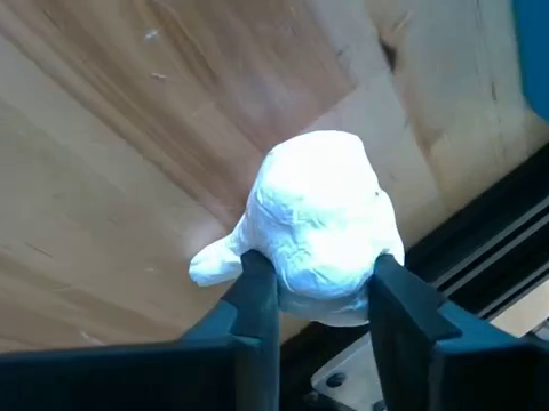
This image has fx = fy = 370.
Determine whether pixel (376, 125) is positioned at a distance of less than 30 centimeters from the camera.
yes
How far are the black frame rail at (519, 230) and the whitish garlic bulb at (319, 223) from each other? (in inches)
5.5 inches
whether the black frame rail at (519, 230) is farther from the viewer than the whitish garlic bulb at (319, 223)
yes
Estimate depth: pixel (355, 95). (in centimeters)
12.8 centimeters
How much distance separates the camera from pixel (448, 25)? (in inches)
4.9 inches
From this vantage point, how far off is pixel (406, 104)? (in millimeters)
137 millimeters
